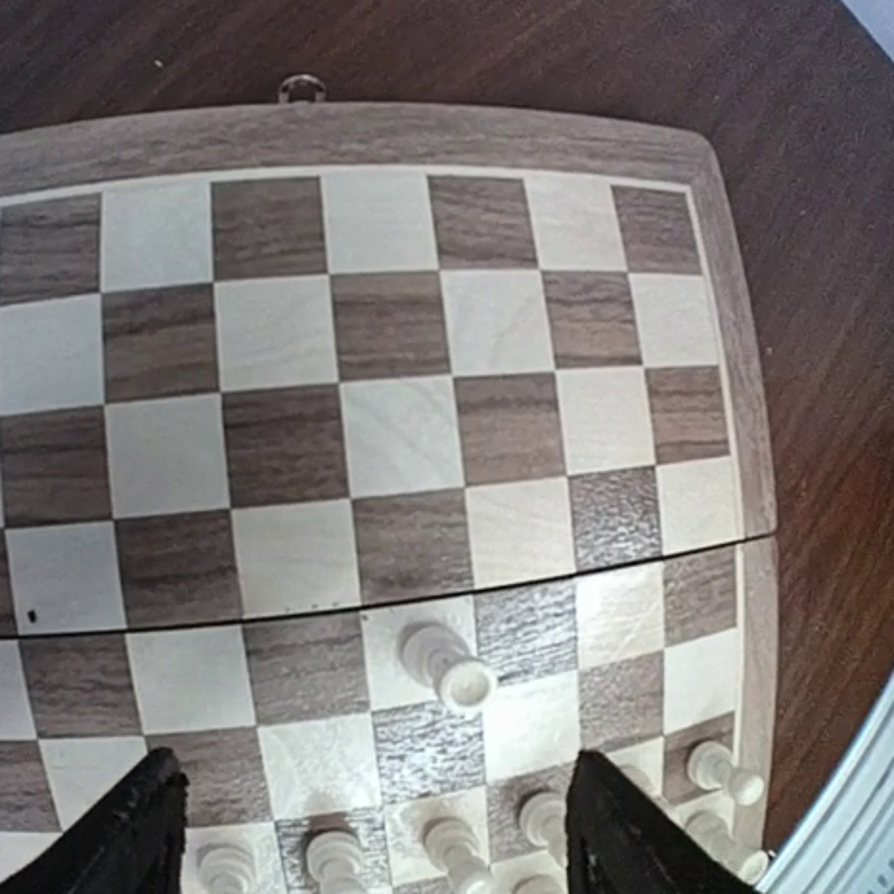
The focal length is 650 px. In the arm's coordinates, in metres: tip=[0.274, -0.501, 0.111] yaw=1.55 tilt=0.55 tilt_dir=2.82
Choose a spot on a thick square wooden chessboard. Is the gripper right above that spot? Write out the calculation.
Thick square wooden chessboard: at (203, 397)
Going straight down, the gripper lands at: (331, 682)
Offset right in the picture ≈ -0.033 m
Offset up in the picture ≈ 0.073 m
Picture right, in the arm's axes = (cos(yaw), sin(yaw)) = (cos(1.55), sin(1.55)) = (0.021, 1.000)
Picture up, in the arm's axes = (-sin(yaw), cos(yaw)) = (-1.000, 0.021)
Move = offset right × picture right + offset up × picture up = -0.033 × (0.021, 1.000) + 0.073 × (-1.000, 0.021) = (-0.074, -0.031) m
Goal = tip + move = (0.274, -0.501) + (-0.074, -0.031) = (0.200, -0.532) m
Length of the move = √((-0.074)² + (-0.031)²) = 0.080 m
Lined up (within 0.02 m)? 0.080 ≥ 0.02, so no
